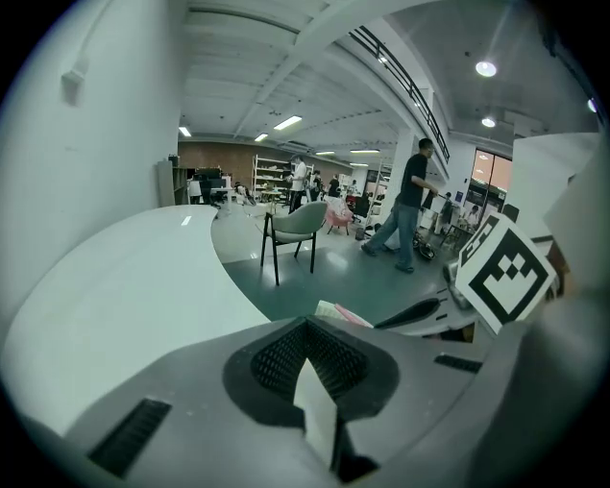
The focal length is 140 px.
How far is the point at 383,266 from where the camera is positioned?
78.63 inches

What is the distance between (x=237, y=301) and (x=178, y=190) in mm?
1751

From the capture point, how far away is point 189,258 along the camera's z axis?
26.7cm

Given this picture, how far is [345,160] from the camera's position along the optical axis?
514.1cm

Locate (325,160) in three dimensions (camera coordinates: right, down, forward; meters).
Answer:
(0.811, -3.354, 5.387)

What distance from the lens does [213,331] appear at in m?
0.15

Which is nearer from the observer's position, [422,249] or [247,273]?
[247,273]

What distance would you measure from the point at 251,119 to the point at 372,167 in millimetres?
4343

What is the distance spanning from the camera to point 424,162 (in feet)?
4.64

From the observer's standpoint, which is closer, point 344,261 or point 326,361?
point 326,361

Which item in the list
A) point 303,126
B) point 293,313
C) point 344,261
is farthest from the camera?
point 303,126

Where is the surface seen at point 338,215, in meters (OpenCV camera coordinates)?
(0.854, -0.723, 3.617)

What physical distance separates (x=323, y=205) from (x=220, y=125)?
16.672ft

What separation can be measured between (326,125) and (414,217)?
361.2 centimetres

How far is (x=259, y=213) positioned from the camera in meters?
4.01

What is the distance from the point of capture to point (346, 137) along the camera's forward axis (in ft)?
13.80

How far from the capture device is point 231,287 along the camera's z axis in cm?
22.4

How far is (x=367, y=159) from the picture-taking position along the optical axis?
474.7 cm

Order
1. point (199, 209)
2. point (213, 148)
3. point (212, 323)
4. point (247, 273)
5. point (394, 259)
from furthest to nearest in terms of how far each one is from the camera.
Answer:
1. point (213, 148)
2. point (394, 259)
3. point (247, 273)
4. point (199, 209)
5. point (212, 323)

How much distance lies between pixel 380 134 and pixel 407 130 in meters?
1.42

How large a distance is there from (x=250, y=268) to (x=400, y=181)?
3106 mm

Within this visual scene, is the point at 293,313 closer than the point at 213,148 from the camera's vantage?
Yes

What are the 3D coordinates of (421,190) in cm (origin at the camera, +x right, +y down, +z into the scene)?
(150.0, -69.5, 153.3)
